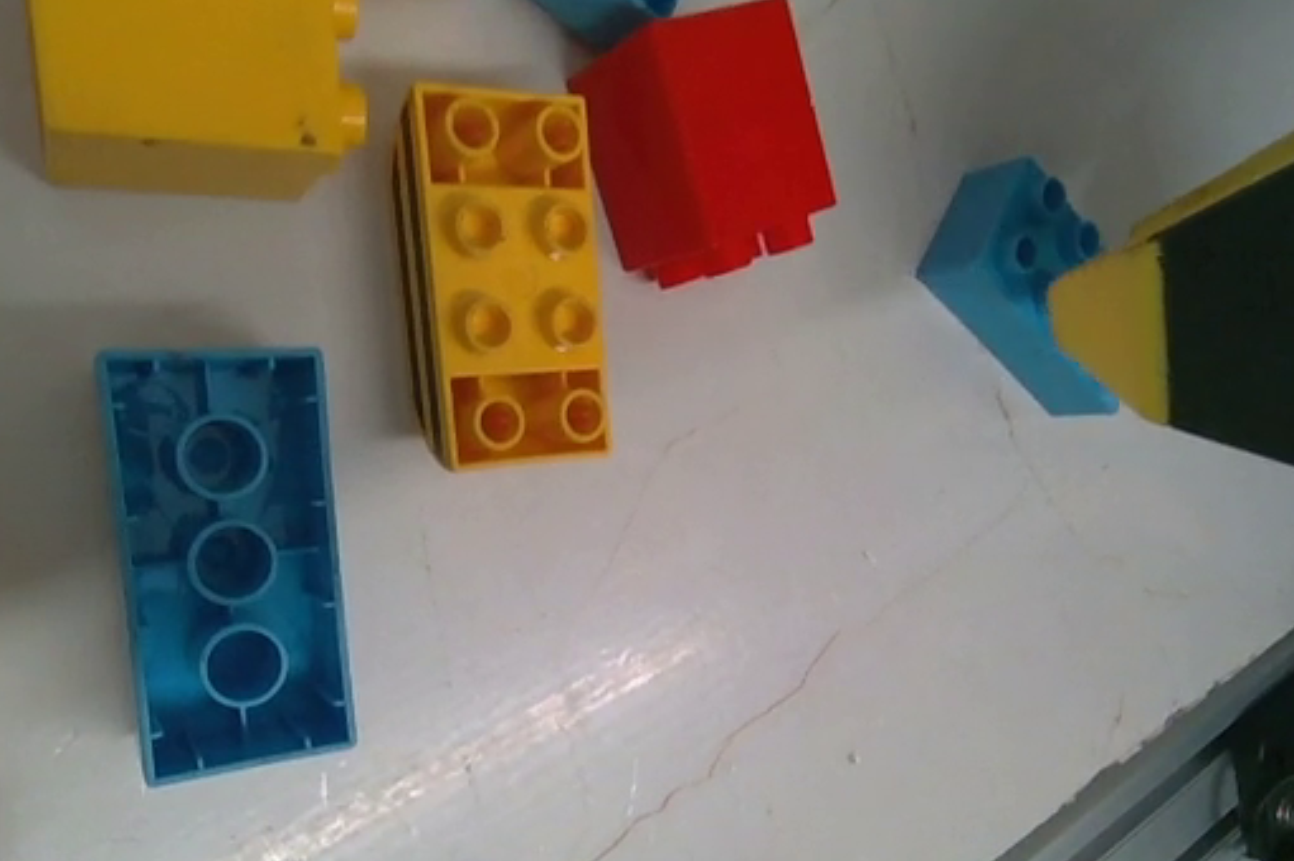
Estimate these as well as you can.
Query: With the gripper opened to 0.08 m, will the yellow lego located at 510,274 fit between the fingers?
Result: yes
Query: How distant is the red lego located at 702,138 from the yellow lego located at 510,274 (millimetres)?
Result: That's roughly 42 mm.
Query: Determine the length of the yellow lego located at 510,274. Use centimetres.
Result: I make the yellow lego located at 510,274 about 6.3 cm.
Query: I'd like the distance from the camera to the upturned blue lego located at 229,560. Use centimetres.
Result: The upturned blue lego located at 229,560 sits about 15.3 cm away.
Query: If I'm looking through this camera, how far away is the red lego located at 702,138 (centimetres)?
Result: Estimated at 17.4 cm.
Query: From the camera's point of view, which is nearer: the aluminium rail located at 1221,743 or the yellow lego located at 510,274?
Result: The nearer one is the yellow lego.
